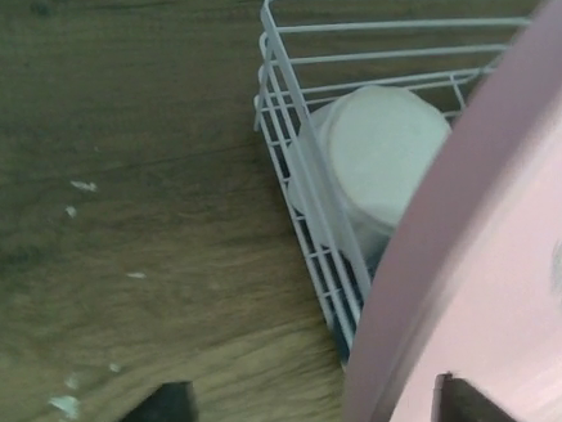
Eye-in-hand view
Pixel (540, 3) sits 0.58 meters from the camera.
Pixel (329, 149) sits 0.34 meters from the camera.
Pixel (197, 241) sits 0.36 meters from the camera.
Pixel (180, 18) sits 0.42 meters from the camera.
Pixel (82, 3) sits 0.40 meters from the camera.
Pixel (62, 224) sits 0.33 meters from the camera.
